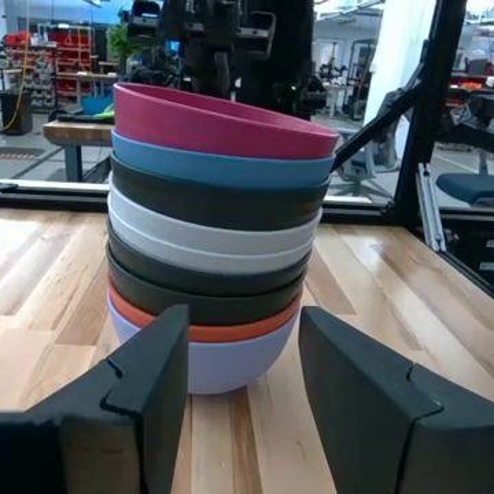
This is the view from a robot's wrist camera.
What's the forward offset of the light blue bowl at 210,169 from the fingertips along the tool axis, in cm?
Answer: About 12.6 centimeters.
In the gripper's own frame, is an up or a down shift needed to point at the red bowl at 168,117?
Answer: Up.
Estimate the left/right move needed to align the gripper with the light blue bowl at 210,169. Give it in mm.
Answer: 11 millimeters left.
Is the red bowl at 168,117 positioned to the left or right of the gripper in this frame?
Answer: Left.
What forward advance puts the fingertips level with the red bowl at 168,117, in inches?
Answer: About 5.1 inches.
